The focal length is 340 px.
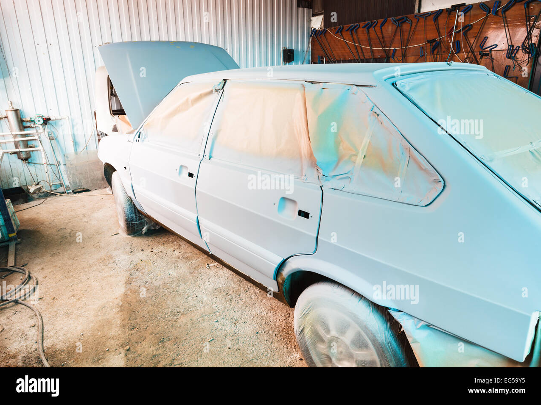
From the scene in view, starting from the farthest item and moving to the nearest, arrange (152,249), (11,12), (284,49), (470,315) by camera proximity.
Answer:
(284,49) > (11,12) > (152,249) > (470,315)

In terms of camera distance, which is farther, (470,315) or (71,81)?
(71,81)

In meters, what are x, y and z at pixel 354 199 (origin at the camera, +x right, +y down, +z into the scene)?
(0.38, -0.01, 1.52)

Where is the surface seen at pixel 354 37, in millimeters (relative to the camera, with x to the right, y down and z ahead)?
(1617, -3190, 6499)

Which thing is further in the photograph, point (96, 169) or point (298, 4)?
point (298, 4)

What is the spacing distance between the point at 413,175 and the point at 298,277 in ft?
2.98

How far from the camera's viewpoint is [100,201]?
5.36 metres

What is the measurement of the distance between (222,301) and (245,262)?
28.7 inches

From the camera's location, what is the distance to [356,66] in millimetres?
1792

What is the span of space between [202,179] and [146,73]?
2.11 metres

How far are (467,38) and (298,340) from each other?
523 centimetres

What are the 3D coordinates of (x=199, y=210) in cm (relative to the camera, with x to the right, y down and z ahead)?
(-51, 6, 243)

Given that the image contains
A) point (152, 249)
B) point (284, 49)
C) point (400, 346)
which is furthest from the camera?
point (284, 49)

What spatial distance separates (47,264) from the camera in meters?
3.42

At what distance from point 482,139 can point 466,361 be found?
2.93 ft

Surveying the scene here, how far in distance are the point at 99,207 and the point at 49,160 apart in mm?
1499

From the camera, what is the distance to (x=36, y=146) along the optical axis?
217 inches

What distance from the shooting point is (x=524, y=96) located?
202cm

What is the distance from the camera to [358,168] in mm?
1547

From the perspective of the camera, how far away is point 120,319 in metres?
2.60

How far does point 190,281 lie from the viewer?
3051 millimetres

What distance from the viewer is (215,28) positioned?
6446mm

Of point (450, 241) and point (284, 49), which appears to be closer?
point (450, 241)
